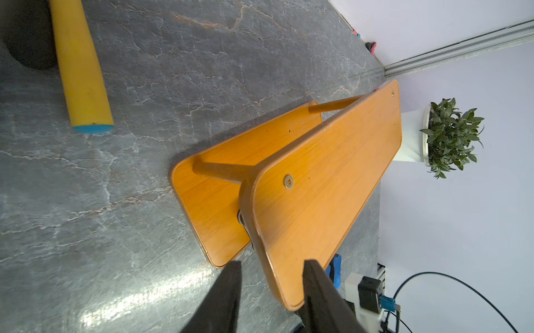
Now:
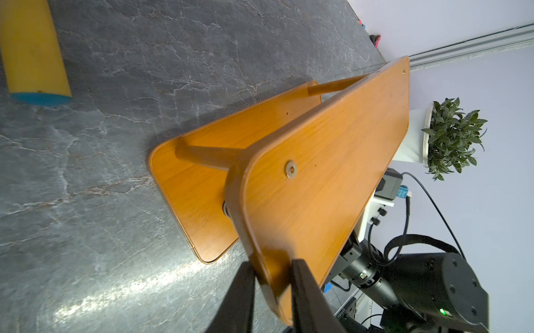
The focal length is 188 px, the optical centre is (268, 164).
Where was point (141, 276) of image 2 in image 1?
[168, 273]
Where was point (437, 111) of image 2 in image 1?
[434, 111]
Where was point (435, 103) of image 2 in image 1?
[432, 104]
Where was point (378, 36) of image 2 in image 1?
[373, 43]
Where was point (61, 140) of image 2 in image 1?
[105, 160]
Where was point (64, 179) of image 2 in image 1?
[107, 191]
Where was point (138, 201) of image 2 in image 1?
[163, 207]
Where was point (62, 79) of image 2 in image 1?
[108, 112]
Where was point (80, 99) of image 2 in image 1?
[118, 125]
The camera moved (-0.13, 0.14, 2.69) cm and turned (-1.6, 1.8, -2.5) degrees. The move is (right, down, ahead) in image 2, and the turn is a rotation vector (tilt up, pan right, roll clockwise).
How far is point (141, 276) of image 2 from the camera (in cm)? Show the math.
Match in image 1: (168, 273)
Lens distortion: small, but non-square pixels can throw off triangulation
Depth ~ 17.2 cm
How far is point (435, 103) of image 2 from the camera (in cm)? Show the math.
Match in image 1: (432, 104)
Lens distortion: small
Corrected for the turn = (432, 104) rotated by (1.6, -1.8, 2.5) degrees = (426, 107)
Parallax in x = 426 - 435 = -9 px, too small to triangulate
Depth ~ 48.5 cm
